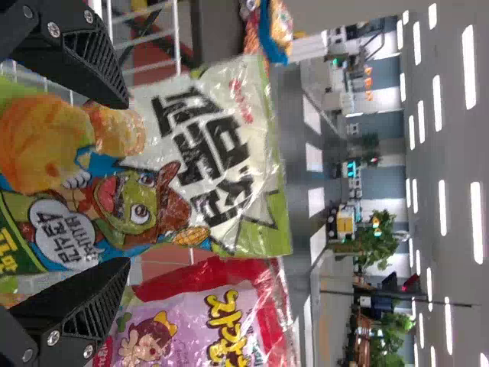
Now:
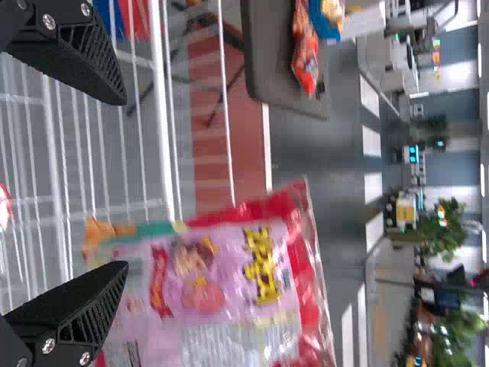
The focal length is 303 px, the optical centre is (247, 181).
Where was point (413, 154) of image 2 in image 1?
[351, 169]
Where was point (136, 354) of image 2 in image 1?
out of view
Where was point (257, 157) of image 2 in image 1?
hidden
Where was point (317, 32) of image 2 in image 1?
[267, 55]
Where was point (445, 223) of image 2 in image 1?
[378, 233]
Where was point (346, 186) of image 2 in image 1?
[292, 201]
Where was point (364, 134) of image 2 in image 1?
[307, 150]
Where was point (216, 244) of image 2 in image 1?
[174, 320]
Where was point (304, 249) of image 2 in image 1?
[275, 315]
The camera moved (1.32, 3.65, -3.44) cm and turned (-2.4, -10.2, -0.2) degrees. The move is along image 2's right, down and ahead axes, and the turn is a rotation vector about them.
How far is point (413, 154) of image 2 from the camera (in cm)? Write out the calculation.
Match in image 1: (351, 169)
Lens distortion: small
Corrected for the turn = (351, 169) rotated by (2.4, 10.2, 0.2) degrees = (416, 155)
Parallax in x = 416 − 413 = 3 px, too small to triangulate
Depth by eye ≈ 763.0 cm
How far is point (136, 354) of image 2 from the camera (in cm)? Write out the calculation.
Match in image 1: out of view, so can't triangulate
Depth by eye ≈ 24.5 cm
